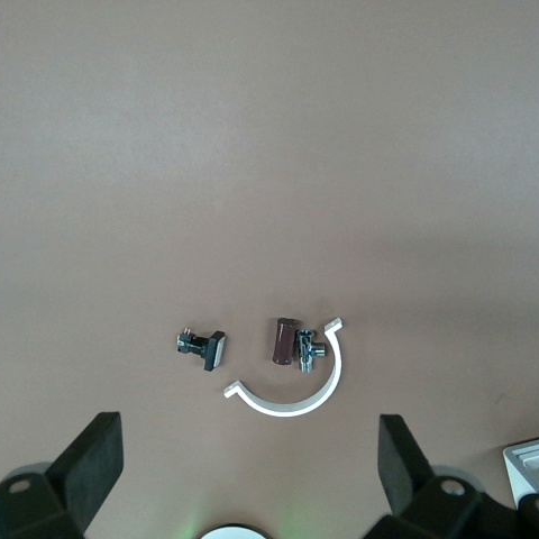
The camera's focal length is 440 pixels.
Operator: Operator question: is the red button on the right of the gripper?
Robot: Yes.
Operator: Tell me the along-axis distance from the gripper's tips to the red button. Give it in centimetres. Tell me briefly.
Robot: Along the tool axis, the red button sits beyond the tool tip by 43.8 centimeters.
